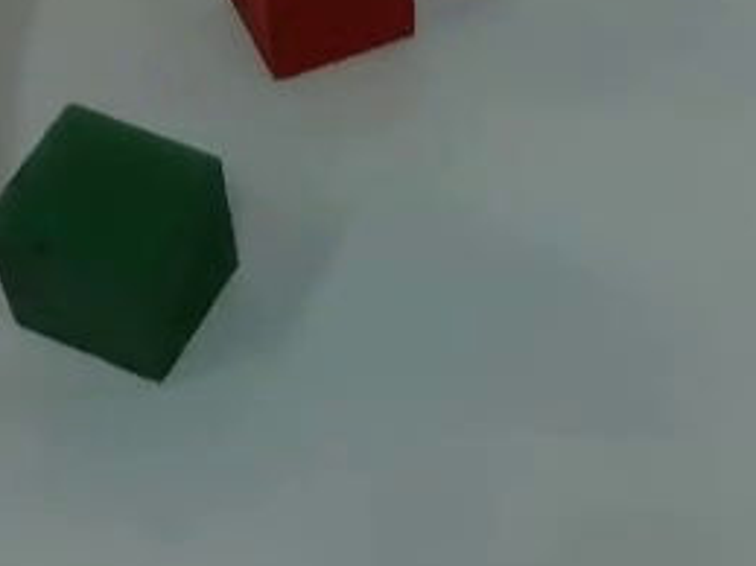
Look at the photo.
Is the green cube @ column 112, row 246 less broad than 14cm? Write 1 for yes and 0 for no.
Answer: 1
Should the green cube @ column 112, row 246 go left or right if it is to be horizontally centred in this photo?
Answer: right
